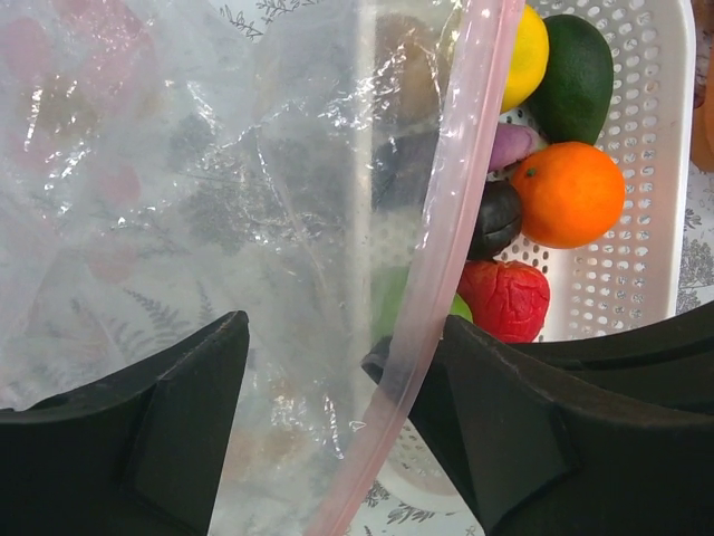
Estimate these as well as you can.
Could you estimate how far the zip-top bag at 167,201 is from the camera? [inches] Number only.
10.6
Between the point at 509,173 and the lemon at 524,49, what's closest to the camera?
lemon at 524,49
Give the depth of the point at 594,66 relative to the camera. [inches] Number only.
11.6
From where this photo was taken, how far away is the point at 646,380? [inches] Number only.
4.8
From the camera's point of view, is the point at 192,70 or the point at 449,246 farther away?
point at 192,70
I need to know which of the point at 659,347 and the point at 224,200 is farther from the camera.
point at 224,200
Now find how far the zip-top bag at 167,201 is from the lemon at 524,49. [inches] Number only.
9.6
